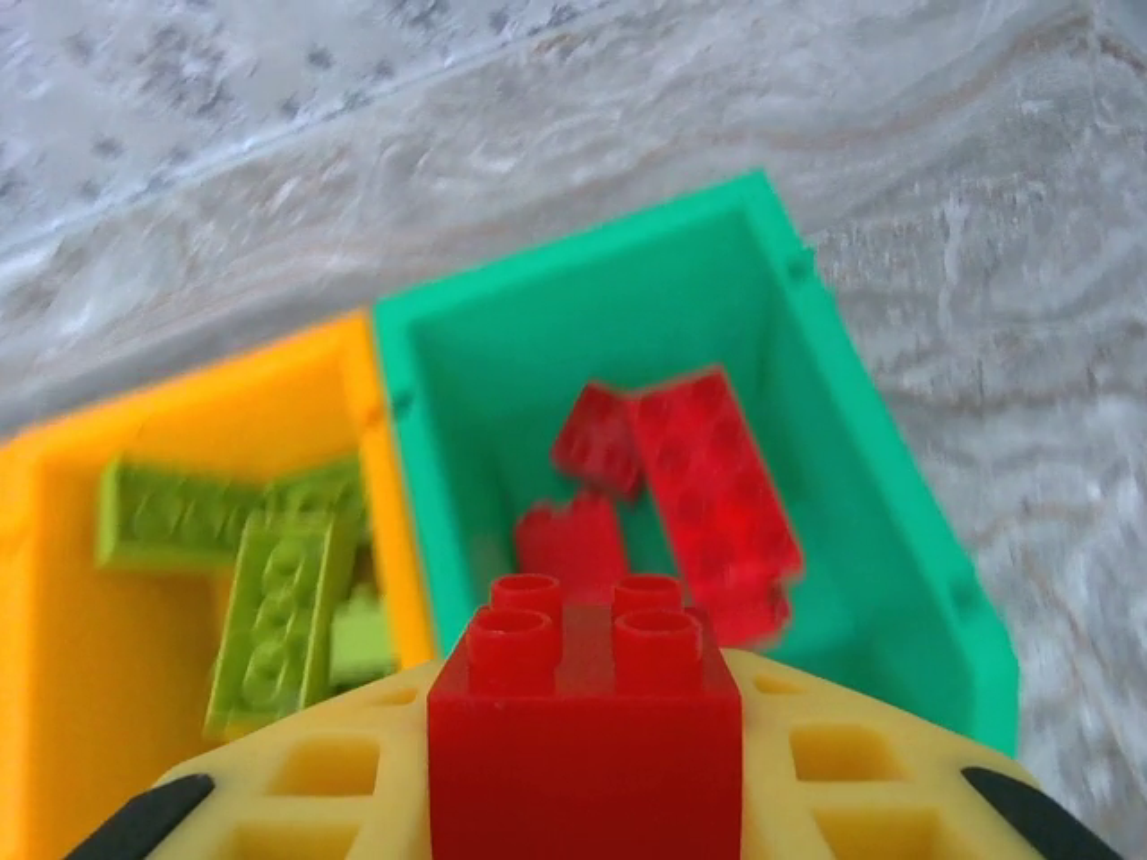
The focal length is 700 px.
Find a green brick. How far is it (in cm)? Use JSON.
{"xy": [165, 518], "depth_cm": 22.8}
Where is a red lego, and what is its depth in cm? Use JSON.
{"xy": [583, 724], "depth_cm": 5.8}
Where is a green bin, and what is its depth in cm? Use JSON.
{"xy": [699, 282], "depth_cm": 21.6}
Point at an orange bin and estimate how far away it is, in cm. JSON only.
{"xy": [110, 649], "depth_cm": 21.1}
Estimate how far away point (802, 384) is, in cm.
19.5
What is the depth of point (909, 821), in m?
0.056
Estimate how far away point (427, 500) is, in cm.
17.9
